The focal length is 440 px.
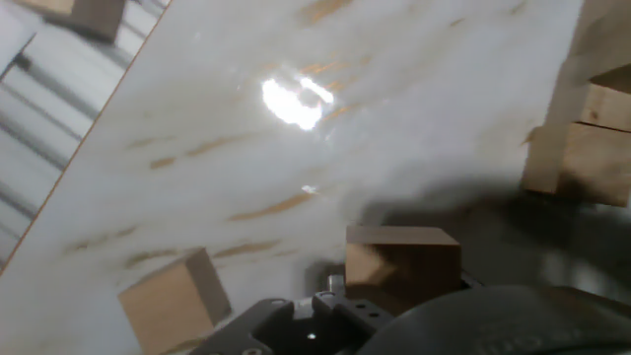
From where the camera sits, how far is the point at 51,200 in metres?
0.35

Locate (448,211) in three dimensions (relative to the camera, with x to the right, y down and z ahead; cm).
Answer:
(9.7, 2.5, 34.3)

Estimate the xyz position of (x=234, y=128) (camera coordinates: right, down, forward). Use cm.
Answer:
(-6.7, -3.9, 34.1)

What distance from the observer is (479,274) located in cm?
34.5

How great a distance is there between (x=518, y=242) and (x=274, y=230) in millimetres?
187

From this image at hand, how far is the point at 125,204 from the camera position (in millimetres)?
346

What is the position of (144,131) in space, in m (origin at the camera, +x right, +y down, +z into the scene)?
(-0.136, -0.037, 0.343)

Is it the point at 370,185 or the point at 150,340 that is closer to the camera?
the point at 150,340

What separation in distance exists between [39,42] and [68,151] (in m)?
0.09

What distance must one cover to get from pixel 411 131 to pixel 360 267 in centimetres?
18.9

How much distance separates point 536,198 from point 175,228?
278 mm

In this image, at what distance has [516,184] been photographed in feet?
1.12

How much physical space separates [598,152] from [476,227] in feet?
0.32

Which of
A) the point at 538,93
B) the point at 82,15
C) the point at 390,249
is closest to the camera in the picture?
the point at 390,249

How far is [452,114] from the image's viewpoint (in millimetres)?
337

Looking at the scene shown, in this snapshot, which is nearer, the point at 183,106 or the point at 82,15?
the point at 82,15

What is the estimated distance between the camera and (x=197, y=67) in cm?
33.9

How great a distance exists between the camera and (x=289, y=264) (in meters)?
0.35

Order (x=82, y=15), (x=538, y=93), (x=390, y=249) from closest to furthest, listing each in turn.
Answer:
(x=390, y=249) < (x=82, y=15) < (x=538, y=93)

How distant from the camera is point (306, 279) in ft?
1.14

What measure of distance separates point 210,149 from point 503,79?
0.23 meters

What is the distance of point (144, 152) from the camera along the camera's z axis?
0.34 m

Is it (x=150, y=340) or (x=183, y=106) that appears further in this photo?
(x=183, y=106)
